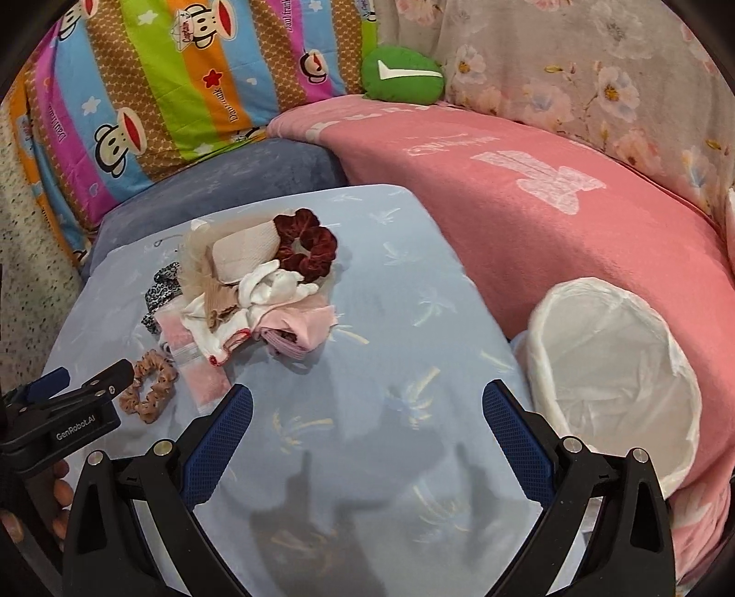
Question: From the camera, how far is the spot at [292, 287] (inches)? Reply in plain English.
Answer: Around 8.9 inches.

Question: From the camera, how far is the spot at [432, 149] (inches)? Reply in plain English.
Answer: Around 18.0 inches.

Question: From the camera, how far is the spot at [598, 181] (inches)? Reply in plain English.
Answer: Around 16.0 inches.

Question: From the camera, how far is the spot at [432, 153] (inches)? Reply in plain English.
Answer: Around 17.7 inches.

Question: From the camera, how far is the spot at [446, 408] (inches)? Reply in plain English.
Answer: Around 7.7 inches.

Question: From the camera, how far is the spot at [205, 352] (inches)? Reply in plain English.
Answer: Around 7.9 inches.

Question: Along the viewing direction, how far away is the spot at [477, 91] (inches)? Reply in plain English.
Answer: Approximately 31.6 inches.

